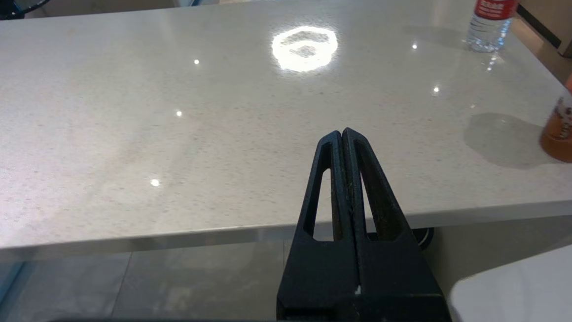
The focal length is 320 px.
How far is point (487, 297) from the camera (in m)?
0.38
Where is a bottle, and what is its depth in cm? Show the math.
Pixel: (493, 11)
Opposite edges: (475, 4), (513, 16)
Size in the image = sqrt((513 - 475)**2 + (16 - 4)**2) = 40 px
Actual size ~ 6.2 cm
Depth = focal length * actual size / size in the image = 320 * 6.2 / 40 = 49.6 cm
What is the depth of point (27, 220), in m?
0.37
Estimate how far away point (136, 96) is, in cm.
51.6
